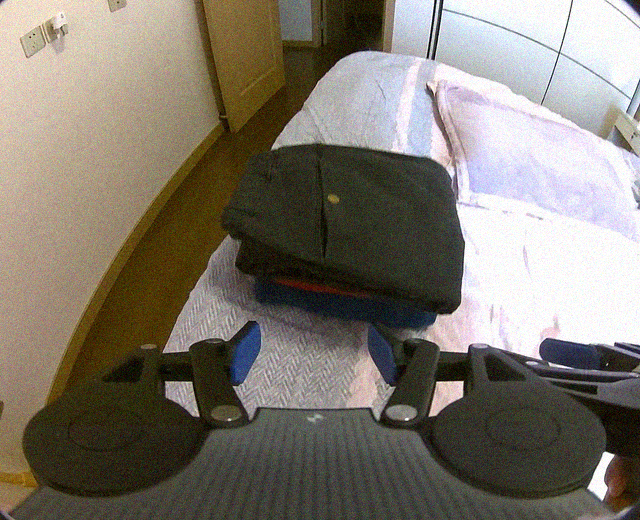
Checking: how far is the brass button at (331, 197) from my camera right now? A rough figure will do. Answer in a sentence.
Seen from the camera, the brass button at (331, 197) lies at a depth of 34 cm.
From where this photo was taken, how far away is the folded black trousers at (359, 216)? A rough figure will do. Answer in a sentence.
The camera sees the folded black trousers at (359, 216) at a depth of 33 cm.
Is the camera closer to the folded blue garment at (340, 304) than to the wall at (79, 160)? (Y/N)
Y
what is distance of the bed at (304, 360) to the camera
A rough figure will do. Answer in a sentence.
Measured from the camera, the bed at (304, 360) is 39 cm away.
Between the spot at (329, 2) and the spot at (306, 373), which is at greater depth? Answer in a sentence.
Of the pair the spot at (329, 2) and the spot at (306, 373), the one farther out is the spot at (329, 2).
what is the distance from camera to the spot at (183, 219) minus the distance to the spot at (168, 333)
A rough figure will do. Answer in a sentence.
The distance from the camera to the spot at (183, 219) exceeds that to the spot at (168, 333) by 28 cm.
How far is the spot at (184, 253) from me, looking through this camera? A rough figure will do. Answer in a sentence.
The image puts the spot at (184, 253) at a depth of 119 cm.
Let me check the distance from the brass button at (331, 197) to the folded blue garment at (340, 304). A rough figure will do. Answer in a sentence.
The vector from the brass button at (331, 197) to the folded blue garment at (340, 304) has a length of 16 cm.
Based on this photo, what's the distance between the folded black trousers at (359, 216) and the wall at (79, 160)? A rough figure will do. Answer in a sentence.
Measured in 3D, the distance from the folded black trousers at (359, 216) to the wall at (79, 160) is 106 cm.
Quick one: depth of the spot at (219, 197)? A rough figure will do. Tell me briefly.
The spot at (219, 197) sits 135 cm from the camera.
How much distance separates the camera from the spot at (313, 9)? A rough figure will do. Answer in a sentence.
The z-distance from the camera to the spot at (313, 9) is 213 cm.
